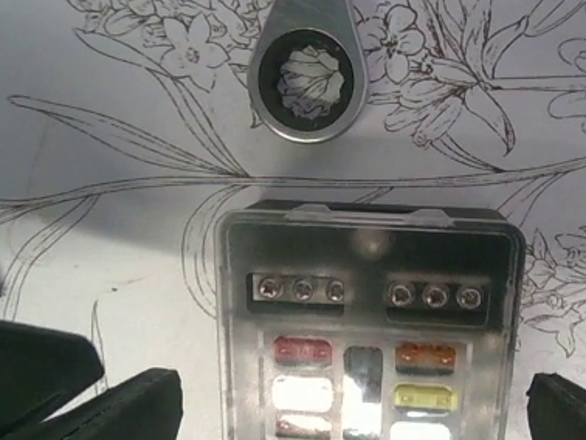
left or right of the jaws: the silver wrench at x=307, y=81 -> To grasp the silver wrench at x=307, y=81, the jaws have to slide left.
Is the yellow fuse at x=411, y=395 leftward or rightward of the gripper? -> To line up with the yellow fuse at x=411, y=395, the gripper must shift right.
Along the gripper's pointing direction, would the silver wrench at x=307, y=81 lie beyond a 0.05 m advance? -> yes
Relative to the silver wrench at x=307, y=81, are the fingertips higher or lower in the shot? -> The fingertips are lower in the shot.
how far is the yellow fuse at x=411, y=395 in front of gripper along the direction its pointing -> Projected onto the approach axis, the distance from the fingertips to the yellow fuse at x=411, y=395 comes to 0.013 m.
